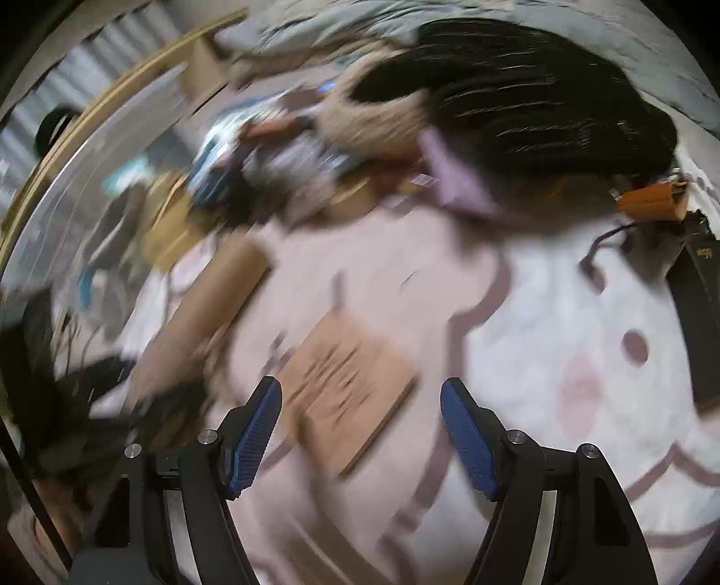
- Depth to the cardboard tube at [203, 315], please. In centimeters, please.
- 17.9cm
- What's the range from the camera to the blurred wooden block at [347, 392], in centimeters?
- 14.8cm
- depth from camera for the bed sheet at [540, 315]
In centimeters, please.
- 13.7cm
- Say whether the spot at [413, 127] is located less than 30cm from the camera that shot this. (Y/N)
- Y
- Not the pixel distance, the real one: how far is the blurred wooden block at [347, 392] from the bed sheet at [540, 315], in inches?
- 4.7in
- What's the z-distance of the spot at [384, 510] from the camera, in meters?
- 0.118m
